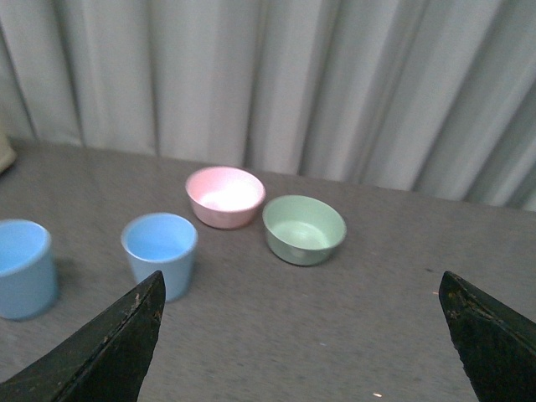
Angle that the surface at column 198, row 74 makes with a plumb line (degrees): 2
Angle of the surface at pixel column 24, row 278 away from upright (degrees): 9
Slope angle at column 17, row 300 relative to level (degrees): 81
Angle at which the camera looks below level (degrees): 35
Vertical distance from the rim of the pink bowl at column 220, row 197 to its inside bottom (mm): 45
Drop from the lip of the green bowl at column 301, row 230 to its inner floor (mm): 44
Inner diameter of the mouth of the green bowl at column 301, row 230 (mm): 114
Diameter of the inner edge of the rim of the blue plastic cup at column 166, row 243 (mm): 70
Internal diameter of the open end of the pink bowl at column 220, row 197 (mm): 117
